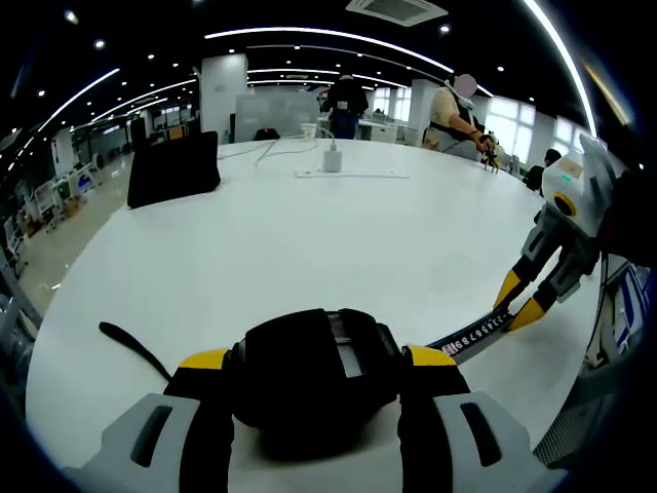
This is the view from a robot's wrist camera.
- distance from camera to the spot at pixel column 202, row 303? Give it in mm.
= 187
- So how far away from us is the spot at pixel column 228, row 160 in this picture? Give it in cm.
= 62.8
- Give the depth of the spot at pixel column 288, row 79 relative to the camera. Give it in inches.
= 188.7
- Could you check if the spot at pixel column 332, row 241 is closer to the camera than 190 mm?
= no
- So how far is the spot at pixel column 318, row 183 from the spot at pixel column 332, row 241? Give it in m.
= 0.223
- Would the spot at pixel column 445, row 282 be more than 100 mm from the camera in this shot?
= yes
